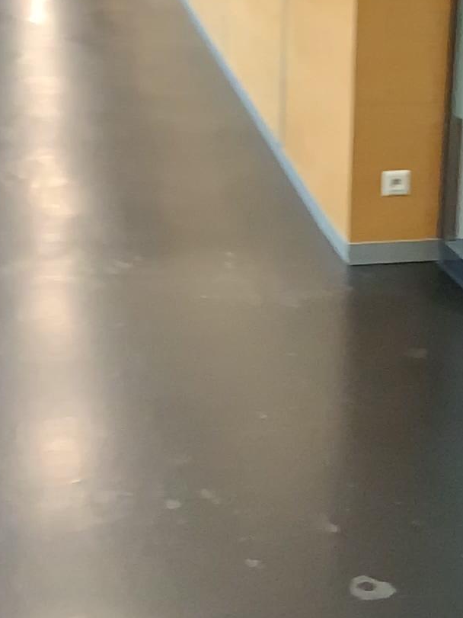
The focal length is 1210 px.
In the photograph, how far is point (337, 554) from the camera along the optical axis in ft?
8.33

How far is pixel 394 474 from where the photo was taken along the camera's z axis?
9.37ft

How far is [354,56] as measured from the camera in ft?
12.9

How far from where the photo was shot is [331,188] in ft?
13.9

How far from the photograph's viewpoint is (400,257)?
4193 mm

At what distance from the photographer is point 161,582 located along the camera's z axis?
7.98 ft

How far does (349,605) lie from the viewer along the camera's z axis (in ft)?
7.79

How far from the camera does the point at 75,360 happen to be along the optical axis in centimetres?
343

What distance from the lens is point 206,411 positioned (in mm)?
3154
